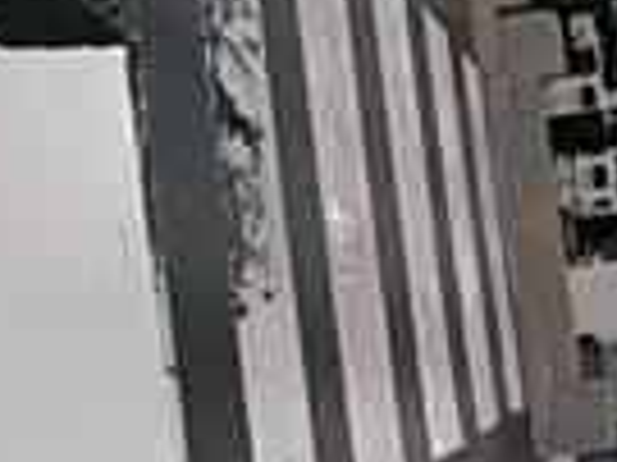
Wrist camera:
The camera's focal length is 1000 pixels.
The surface at x=70, y=304 is at a depth of 61 centimeters.
The actual distance between the surface at x=11, y=93 and the surface at x=66, y=436 is close to 19 centimeters.
The surface at x=11, y=93 appears at a camera distance of 59 centimeters.
From the lens, the surface at x=573, y=445 is about 645 centimeters away.
How much farther the surface at x=381, y=139 is than the surface at x=230, y=450 from the camera: 165 centimeters.
Measured in 3D, the distance from the surface at x=230, y=450 to the surface at x=381, y=139 is 194 centimeters.
The distance between the lens and the surface at x=66, y=436 is 58 centimeters.
Looking through the camera, the surface at x=436, y=400 is about 426 centimeters away.
